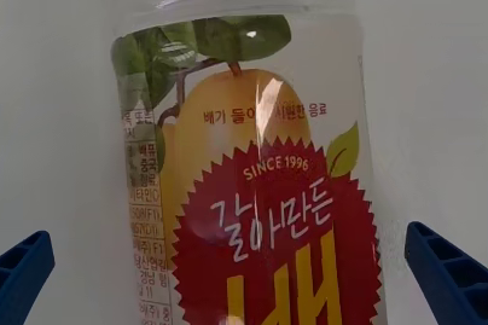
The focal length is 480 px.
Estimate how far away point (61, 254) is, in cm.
15.2
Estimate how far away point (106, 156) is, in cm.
15.6
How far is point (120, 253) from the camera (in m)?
0.15
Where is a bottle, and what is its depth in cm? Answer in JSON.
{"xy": [236, 57], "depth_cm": 10.0}
